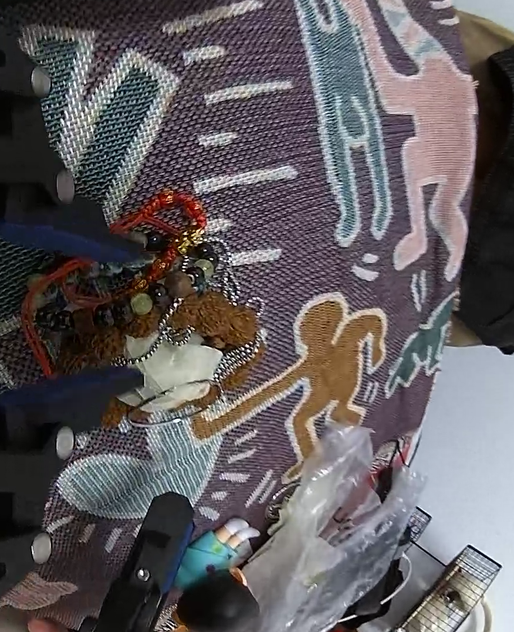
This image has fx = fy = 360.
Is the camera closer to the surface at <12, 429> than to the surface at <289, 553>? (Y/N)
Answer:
Y
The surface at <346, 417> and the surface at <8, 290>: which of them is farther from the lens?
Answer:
The surface at <346, 417>
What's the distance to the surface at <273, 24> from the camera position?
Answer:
144 millimetres
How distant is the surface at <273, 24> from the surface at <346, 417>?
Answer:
314 millimetres
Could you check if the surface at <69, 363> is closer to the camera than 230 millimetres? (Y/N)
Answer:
Y
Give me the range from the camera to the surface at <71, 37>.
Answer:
96 millimetres
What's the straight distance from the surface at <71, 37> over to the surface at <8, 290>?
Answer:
107 millimetres
